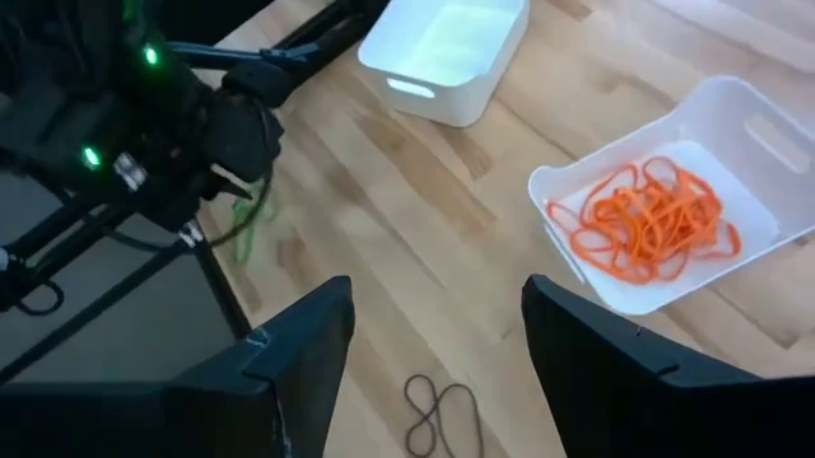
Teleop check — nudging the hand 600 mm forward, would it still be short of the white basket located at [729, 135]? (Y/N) N
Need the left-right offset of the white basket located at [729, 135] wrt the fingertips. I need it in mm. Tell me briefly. Should be 275 mm right.
